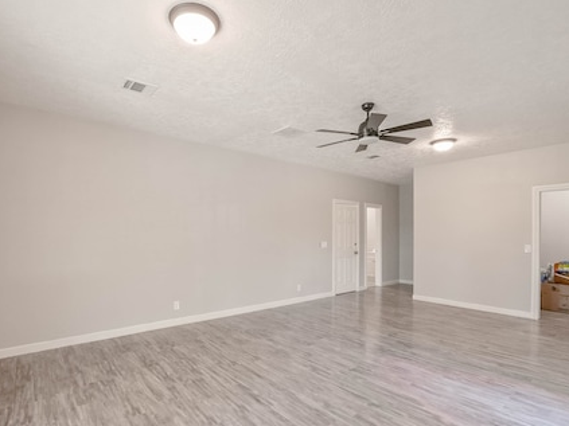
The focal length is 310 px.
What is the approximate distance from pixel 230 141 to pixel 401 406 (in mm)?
4091

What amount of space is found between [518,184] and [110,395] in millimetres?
6651

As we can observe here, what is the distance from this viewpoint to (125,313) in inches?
157

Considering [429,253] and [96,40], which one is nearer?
[96,40]

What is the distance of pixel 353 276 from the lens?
755cm

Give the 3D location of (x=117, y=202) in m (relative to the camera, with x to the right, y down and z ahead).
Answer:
(-2.28, -0.12, 4.02)

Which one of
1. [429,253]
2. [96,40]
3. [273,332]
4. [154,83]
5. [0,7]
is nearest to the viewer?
[0,7]

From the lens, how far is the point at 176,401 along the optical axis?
7.82 feet

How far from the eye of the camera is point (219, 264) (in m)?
5.05

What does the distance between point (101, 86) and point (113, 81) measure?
8.0 inches

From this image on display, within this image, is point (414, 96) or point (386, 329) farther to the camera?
point (386, 329)

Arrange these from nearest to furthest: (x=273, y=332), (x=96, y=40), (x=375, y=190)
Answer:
(x=96, y=40) < (x=273, y=332) < (x=375, y=190)

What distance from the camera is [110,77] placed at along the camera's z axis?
2876 mm

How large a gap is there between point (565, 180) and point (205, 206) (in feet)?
18.7

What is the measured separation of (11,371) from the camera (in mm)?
2769

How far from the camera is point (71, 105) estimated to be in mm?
3454

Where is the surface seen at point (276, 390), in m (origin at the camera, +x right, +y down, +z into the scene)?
(-0.08, 1.61, 2.62)

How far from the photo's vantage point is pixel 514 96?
347 cm

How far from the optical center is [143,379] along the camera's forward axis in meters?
2.73

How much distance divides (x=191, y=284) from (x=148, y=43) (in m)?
3.35

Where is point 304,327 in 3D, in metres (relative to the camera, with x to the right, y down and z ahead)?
(0.28, 1.77, 4.55)

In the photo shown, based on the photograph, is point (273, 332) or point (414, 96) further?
point (273, 332)

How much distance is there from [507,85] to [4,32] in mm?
4286
